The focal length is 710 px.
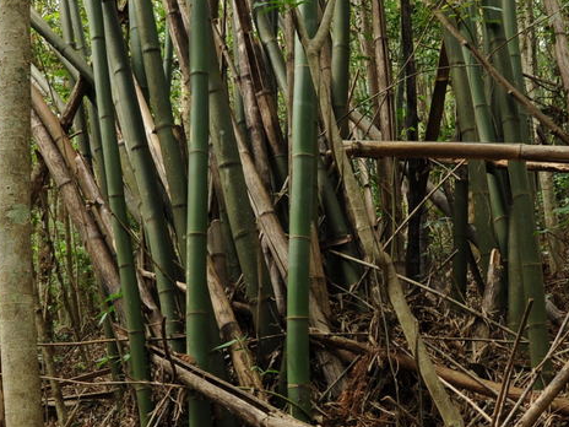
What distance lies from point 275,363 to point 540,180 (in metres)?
2.86

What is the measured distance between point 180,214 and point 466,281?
1.29 meters

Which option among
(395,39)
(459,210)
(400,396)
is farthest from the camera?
(395,39)

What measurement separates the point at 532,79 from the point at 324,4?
973 millimetres

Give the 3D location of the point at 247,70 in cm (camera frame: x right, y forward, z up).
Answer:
(-15, 289, 57)

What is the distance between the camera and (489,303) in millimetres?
2737

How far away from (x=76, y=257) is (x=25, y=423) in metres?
4.95

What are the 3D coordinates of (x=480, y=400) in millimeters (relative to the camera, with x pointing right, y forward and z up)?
(670, 2399, -640)

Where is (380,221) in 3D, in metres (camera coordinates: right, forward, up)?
(0.39, 2.86, -0.03)

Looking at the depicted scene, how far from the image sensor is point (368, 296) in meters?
2.69

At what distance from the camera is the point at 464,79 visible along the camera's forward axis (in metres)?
2.75

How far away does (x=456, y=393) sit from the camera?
2332 millimetres

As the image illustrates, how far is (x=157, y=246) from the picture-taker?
105 inches

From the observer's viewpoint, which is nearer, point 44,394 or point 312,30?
point 312,30

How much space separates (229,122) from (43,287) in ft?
14.8

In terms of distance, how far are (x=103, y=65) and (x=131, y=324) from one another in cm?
98

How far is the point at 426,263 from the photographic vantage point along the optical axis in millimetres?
3248

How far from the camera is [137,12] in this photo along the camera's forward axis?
2695 mm

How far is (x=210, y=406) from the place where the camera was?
2.47 metres

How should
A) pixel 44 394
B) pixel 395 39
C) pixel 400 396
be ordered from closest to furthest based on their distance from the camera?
pixel 400 396 → pixel 44 394 → pixel 395 39

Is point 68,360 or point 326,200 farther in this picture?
point 68,360

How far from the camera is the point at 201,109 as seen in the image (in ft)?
8.01

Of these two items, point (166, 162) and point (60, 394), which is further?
point (60, 394)
